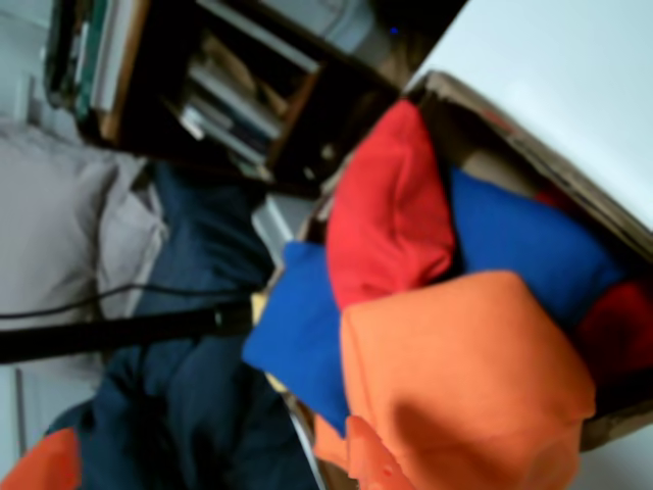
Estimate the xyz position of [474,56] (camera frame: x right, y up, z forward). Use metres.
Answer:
(0.085, 0.110, 0.202)

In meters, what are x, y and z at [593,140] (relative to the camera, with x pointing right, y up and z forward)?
(0.125, 0.051, 0.164)

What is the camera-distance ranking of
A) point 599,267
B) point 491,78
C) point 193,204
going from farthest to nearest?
point 193,204
point 491,78
point 599,267

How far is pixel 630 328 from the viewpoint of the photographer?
118mm

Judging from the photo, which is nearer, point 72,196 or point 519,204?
point 519,204

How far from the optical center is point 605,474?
149 millimetres

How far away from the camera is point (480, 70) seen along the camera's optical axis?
200 mm

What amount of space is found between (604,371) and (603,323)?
17 millimetres

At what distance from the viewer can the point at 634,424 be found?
99mm

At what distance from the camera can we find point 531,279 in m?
0.122

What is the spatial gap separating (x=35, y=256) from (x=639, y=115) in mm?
742

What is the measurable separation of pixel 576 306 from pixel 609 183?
7.4cm

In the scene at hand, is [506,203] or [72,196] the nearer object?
[506,203]

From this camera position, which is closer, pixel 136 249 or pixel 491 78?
pixel 491 78

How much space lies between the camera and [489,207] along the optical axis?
0.438 feet

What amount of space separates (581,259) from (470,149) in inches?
2.69

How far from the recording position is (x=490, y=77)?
19.6 centimetres

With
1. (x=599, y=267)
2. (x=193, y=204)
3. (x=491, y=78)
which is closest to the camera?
(x=599, y=267)

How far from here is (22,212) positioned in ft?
1.878

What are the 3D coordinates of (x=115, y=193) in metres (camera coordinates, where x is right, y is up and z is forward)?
(-0.348, 0.094, 0.592)

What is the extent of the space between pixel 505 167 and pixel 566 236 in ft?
0.156

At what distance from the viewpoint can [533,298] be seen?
0.121m
